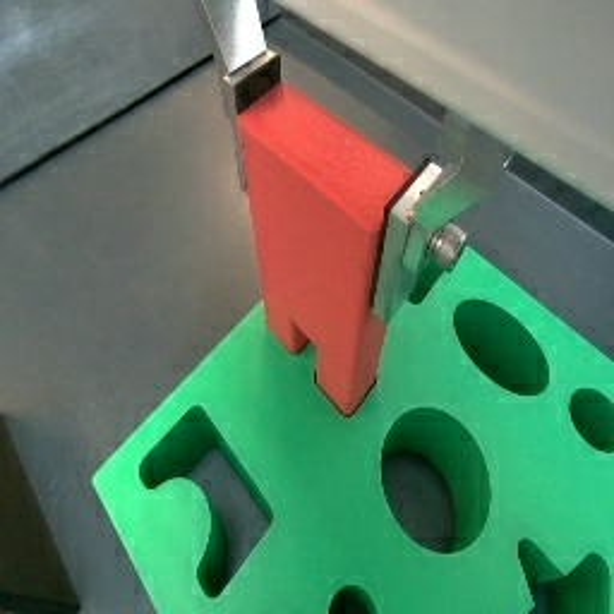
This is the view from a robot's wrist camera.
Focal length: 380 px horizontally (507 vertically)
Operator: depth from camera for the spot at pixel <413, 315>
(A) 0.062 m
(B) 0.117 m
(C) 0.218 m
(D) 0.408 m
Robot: C
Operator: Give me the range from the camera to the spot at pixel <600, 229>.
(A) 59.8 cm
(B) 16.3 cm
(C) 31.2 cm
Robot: C
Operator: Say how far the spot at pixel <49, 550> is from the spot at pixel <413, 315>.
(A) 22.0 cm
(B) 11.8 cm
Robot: A
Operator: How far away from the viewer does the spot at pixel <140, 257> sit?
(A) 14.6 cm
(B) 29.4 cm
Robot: B
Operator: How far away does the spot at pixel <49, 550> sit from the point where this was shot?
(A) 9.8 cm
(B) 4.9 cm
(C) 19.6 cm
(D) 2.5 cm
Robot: C
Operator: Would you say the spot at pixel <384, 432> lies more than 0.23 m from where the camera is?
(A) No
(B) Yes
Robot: A
